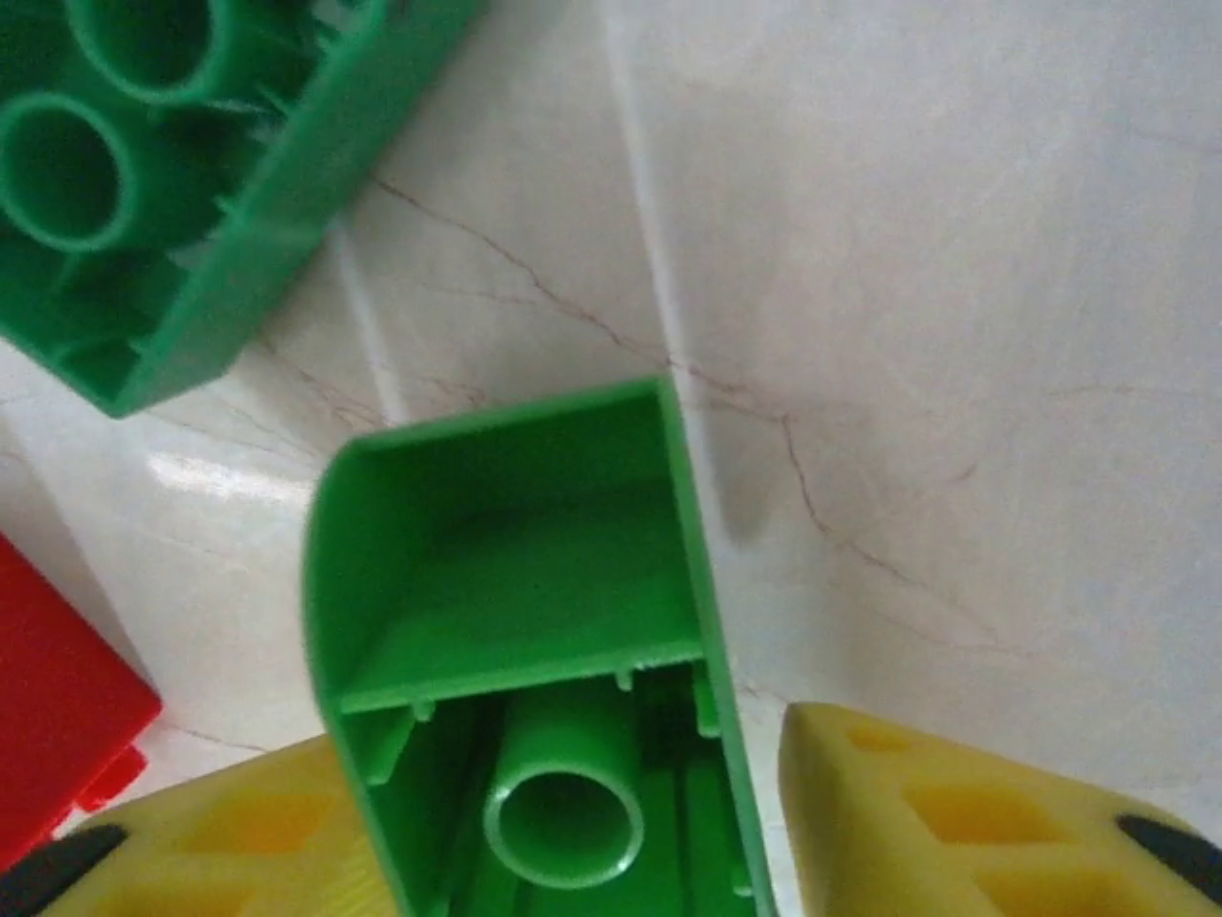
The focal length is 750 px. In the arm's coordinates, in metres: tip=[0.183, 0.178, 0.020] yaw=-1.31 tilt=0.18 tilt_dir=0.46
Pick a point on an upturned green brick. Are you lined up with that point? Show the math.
Upturned green brick: pixel (508, 574)
Spot straight below the gripper: (614, 744)
Offset right in the picture ≈ -0.009 m
Offset up in the picture ≈ 0.029 m
Picture right, in the arm's axes = (cos(yaw), sin(yaw)) = (cos(-1.31), sin(-1.31)) = (0.258, -0.966)
Picture up, in the arm's axes = (-sin(yaw), cos(yaw)) = (0.966, 0.258)
Move = offset right × picture right + offset up × picture up = -0.009 × (0.258, -0.966) + 0.029 × (0.966, 0.258) = (0.026, 0.016) m
Target = tip + move = (0.183, 0.178) + (0.026, 0.016) = (0.209, 0.194) m
Length of the move = √(0.026² + 0.016²) = 0.031 m
Lined up (within 0.02 m)? 0.031 ≥ 0.02, so no
